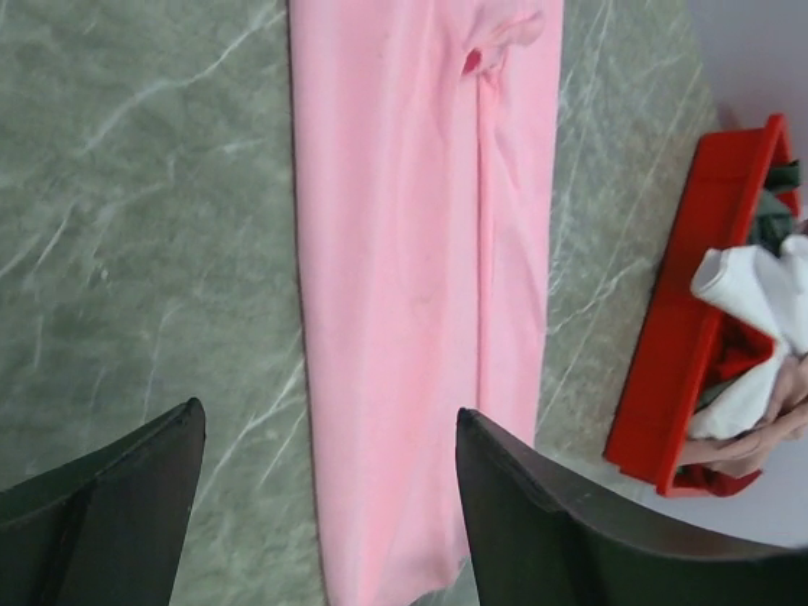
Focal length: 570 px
Relative to the gripper, the pink cloth at (425, 104) is on the right.
